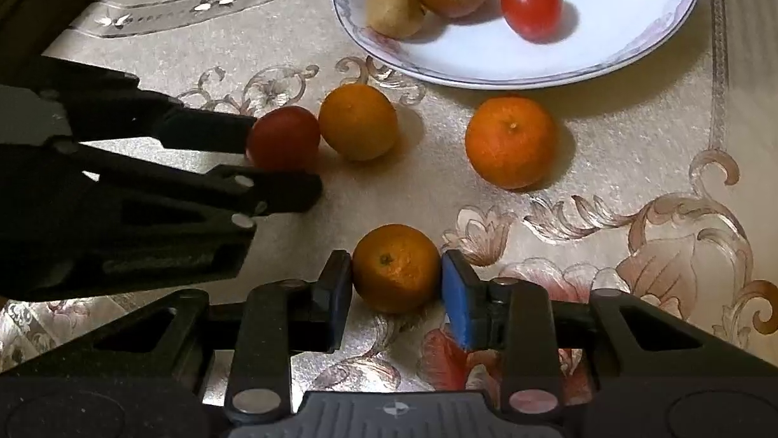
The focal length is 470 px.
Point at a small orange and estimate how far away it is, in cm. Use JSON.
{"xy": [396, 267], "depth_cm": 13.2}
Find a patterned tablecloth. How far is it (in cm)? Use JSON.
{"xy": [682, 145], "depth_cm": 16.7}
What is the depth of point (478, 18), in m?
0.223
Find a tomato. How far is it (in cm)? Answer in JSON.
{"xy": [282, 138], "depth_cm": 19.3}
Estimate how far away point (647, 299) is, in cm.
14.2
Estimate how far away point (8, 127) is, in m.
0.104
